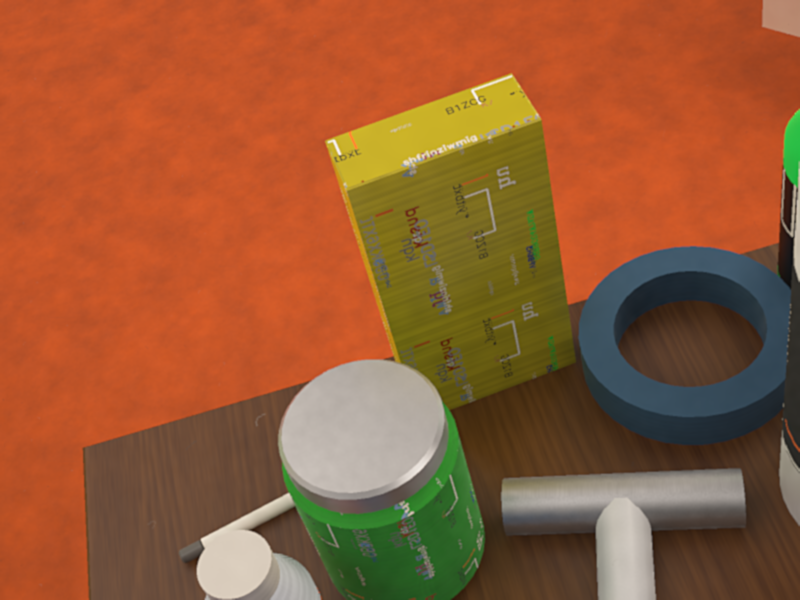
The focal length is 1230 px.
Q1. Camera distance of the jar @ <382, 483>? Answer in mm. No need to be exact.
A1. About 497 mm.

Q2. Camera distance of the hammer @ <624, 516>? Answer in mm. No need to be exact.
A2. About 557 mm.

Q3. Camera distance of the spot at <397, 329>? Answer in mm. No need to be exact.
A3. About 590 mm.

Q4. Camera distance of the box @ <461, 239>? Answer in mm. No need to be exact.
A4. About 560 mm.

Q5. Camera distance of the spot at <616, 310>? Answer in mm. No need to be exact.
A5. About 638 mm.

Q6. Camera distance of the spot at <461, 14>? Answer in mm. No need to be exact.
A6. About 1997 mm.

